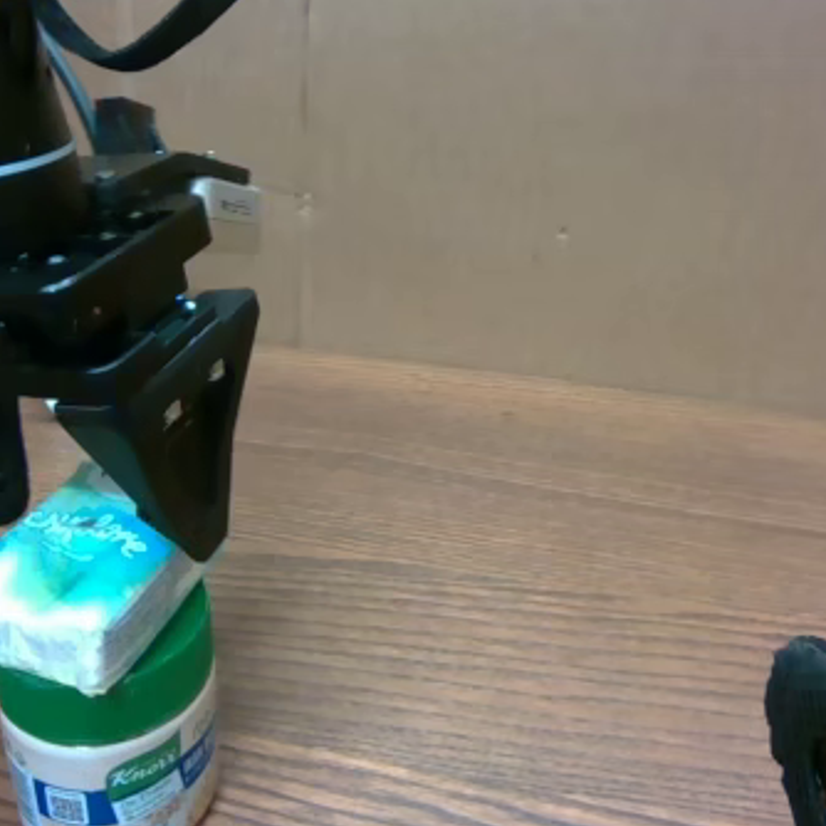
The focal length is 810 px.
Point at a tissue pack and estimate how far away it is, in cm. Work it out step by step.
Location: (65, 597)
Edge pixels: (7, 532), (135, 659)
Size in pixels = √((135 − 7)² + (659 − 532)²) = 180 px
True size ≈ 5.1 cm
Depth = focal length × true size ÷ size in pixels = 810 × 5.1 ÷ 180 = 22.9 cm
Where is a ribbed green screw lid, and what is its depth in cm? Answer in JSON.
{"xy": [72, 718], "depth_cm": 22.2}
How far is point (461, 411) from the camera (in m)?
0.57
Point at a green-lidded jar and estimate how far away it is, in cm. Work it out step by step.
Location: (114, 750)
Edge pixels: (4, 724), (215, 703)
Size in pixels = √((215 − 4)² + (724 − 703)²) = 212 px
True size ≈ 6.1 cm
Depth = focal length × true size ÷ size in pixels = 810 × 6.1 ÷ 212 = 23.3 cm
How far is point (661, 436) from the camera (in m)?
0.56
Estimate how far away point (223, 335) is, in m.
0.21
